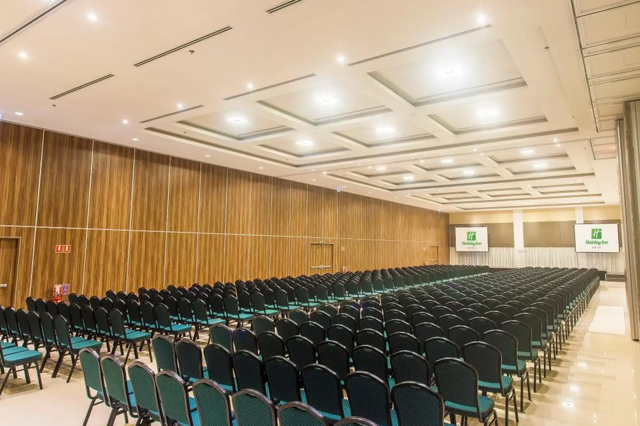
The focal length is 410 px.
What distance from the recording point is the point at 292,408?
102 inches

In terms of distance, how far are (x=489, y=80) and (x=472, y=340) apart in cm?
505

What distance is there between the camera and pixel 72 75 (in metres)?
7.07

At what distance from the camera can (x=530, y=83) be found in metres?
7.05

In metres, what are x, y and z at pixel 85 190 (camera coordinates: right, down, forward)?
(-6.14, -0.62, 11.10)

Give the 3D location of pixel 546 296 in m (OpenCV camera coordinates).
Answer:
(4.39, 1.62, 7.74)

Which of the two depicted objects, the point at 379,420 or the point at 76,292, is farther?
the point at 76,292

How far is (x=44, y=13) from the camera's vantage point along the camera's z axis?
203 inches

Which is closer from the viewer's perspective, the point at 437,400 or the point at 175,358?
the point at 437,400

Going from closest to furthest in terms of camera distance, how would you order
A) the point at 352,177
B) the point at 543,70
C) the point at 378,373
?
the point at 378,373, the point at 543,70, the point at 352,177

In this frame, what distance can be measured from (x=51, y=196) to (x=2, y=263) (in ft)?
5.92

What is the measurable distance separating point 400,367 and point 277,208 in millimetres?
13422

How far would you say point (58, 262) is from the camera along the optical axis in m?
10.5

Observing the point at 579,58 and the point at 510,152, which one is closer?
the point at 579,58

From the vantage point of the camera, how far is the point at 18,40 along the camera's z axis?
5.84 m

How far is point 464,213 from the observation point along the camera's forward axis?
98.2 feet

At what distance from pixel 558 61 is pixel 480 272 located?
767 inches

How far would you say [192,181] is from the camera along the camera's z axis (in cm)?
1376

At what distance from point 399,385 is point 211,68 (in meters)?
5.74

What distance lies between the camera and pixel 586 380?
5985 mm

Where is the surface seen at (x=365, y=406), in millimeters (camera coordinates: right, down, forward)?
(371, 1542, 3300)

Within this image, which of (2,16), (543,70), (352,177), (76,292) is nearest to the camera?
(2,16)

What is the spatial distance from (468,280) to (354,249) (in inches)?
283
